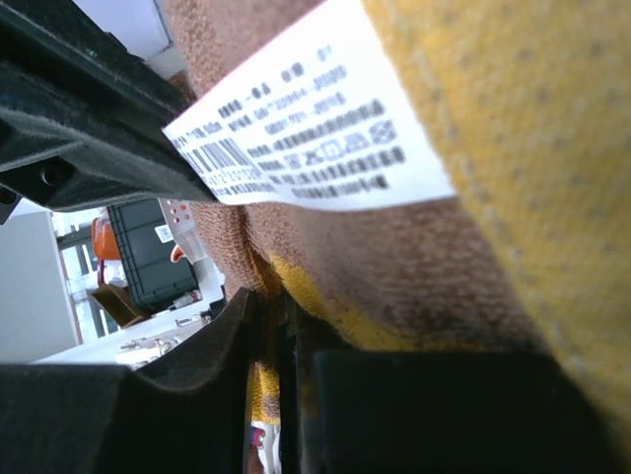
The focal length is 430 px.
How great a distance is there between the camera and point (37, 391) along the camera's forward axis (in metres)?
0.04

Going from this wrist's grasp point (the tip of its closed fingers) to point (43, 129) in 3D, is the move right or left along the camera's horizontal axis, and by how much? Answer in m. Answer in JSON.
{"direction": "left", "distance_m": 0.056}

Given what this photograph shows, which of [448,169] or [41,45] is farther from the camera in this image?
[41,45]

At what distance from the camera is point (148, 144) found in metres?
0.10

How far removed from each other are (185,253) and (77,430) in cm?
71.8

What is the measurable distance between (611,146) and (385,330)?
5.7 cm

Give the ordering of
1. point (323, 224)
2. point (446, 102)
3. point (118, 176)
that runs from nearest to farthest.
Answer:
point (446, 102)
point (323, 224)
point (118, 176)

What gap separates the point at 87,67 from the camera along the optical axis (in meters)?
0.10

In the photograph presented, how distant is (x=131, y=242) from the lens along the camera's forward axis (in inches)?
93.24

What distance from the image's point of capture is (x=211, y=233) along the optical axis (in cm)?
13.3

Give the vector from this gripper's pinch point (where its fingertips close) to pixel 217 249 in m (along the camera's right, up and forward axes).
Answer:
(-0.016, 0.015, -0.014)

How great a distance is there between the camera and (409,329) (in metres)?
0.09

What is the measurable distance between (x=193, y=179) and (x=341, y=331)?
5.2 cm

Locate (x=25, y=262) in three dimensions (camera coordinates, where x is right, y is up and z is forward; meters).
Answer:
(-1.725, -0.149, 2.440)

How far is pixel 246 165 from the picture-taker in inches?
3.34

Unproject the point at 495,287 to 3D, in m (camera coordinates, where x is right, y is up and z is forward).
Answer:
(0.028, -0.008, 0.067)

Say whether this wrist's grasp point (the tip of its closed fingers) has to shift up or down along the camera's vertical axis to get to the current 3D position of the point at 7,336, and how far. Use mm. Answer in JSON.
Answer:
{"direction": "down", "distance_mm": 548}

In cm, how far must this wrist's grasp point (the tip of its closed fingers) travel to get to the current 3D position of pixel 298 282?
3.5

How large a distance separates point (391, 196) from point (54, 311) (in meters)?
2.83

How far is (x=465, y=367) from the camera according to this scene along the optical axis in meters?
0.03

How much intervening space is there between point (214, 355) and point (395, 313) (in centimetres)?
3.7

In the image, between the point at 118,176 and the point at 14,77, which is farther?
the point at 118,176

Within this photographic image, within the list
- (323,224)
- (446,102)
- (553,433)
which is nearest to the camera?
(553,433)

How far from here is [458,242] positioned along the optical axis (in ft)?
0.22

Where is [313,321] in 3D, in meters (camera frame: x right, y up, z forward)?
(-0.001, -0.021, 0.105)

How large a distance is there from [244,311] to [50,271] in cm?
281.9
